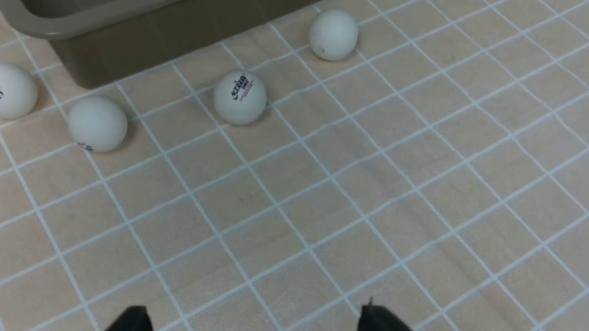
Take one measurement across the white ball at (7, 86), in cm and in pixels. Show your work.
Real span ≈ 3.8 cm
Opposite edges: (2, 64), (14, 118)
Span in pixels = √((14 - 2)² + (118 - 64)²) = 55 px
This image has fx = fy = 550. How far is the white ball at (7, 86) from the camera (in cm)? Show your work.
Distance from the camera = focal length · real span / span in pixels = 550 · 3.8 / 55 = 38.0 cm
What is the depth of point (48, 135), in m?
0.41
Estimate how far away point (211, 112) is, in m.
0.43
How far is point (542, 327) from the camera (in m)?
0.36
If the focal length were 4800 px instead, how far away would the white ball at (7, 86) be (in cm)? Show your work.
Distance from the camera = focal length · real span / span in pixels = 4800 · 3.8 / 55 = 331.6 cm
